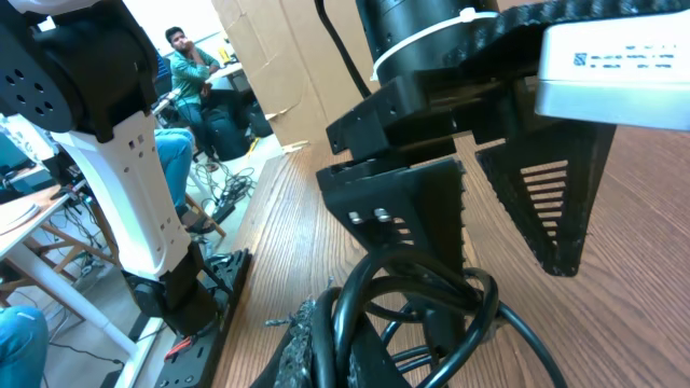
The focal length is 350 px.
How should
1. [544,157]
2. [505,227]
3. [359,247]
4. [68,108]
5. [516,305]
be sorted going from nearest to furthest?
1. [544,157]
2. [68,108]
3. [516,305]
4. [505,227]
5. [359,247]

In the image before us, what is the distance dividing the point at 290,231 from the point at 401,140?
0.554 metres

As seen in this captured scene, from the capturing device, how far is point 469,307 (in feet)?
0.417

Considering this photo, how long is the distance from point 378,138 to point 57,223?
3.359 m

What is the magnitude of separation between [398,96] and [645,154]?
0.566 metres

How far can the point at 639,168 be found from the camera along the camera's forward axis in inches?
18.80

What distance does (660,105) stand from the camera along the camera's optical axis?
8.1cm

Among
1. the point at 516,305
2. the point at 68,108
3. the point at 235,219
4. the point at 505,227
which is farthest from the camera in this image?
the point at 235,219

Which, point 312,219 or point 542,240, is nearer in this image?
point 542,240

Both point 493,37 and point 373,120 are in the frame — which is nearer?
point 493,37

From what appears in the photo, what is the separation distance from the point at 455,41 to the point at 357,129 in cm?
4.9

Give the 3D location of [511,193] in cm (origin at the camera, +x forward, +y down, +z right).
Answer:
(18.7, 0.1, 9.1)

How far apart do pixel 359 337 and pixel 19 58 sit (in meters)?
0.291

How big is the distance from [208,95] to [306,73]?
2.915 meters

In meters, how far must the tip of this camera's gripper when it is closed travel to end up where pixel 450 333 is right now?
0.067

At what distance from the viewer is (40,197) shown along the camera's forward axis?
65.78 inches

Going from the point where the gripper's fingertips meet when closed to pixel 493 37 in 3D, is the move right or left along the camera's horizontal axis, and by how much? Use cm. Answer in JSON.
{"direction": "right", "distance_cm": 4.5}

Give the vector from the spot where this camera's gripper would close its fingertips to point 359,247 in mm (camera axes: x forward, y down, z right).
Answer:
(461, 52, 28)

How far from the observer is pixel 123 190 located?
1.044 ft

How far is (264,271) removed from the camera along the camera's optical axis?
59.4 centimetres

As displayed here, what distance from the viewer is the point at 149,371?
64.84 inches

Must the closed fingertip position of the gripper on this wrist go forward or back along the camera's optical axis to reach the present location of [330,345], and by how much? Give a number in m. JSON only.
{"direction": "back", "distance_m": 0.026}

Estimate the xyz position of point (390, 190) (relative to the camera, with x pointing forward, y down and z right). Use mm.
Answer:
(114, -1, 16)

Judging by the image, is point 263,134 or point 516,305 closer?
point 516,305

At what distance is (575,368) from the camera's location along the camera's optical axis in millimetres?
317

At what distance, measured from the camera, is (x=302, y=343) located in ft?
0.225

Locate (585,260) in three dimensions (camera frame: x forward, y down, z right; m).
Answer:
(0.398, 0.078, 0.280)
